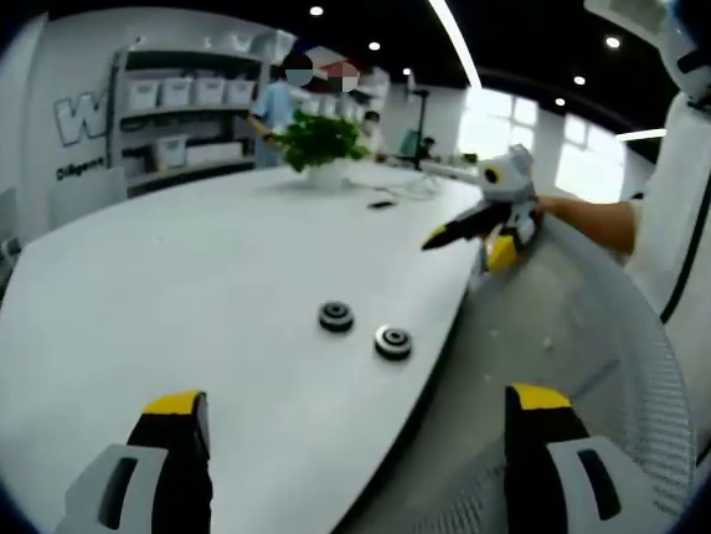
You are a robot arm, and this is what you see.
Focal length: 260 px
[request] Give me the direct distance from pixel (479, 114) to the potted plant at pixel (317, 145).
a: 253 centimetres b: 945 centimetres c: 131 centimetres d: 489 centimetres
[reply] d
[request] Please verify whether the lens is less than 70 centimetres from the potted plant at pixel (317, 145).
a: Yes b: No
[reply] b
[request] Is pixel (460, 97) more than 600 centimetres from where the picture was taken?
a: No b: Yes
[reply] a
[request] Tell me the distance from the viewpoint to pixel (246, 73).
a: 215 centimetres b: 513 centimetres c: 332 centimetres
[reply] a
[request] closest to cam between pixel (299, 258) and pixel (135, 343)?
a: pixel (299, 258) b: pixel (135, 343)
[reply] b
